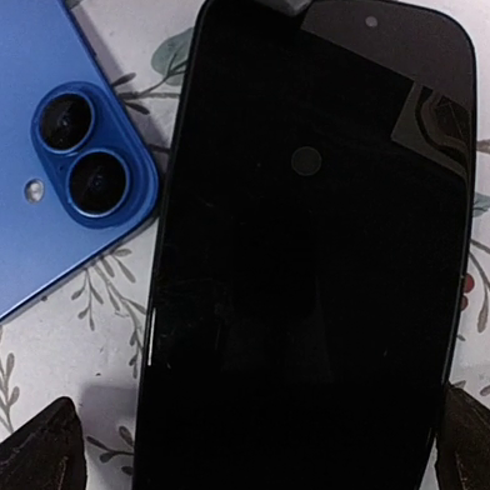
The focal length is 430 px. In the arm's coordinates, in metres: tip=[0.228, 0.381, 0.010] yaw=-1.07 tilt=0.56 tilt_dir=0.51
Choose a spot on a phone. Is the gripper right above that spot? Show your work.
Phone: pixel (25, 169)
Spot straight below the gripper: (260, 422)
Error right in the picture ≈ -0.056 m
Error up in the picture ≈ 0.062 m
Picture right, in the arm's axes = (cos(yaw), sin(yaw)) = (cos(-1.07), sin(-1.07)) = (0.480, -0.877)
Picture up, in the arm's axes = (-sin(yaw), cos(yaw)) = (0.877, 0.480)
Move = error right × picture right + error up × picture up = -0.056 × (0.480, -0.877) + 0.062 × (0.877, 0.480) = (0.027, 0.079) m
Goal = tip + move = (0.228, 0.381) + (0.027, 0.079) = (0.255, 0.460) m
Length of the move = √(0.027² + 0.079²) = 0.083 m
Lined up (within 0.02 m)? 0.083 ≥ 0.02, so no
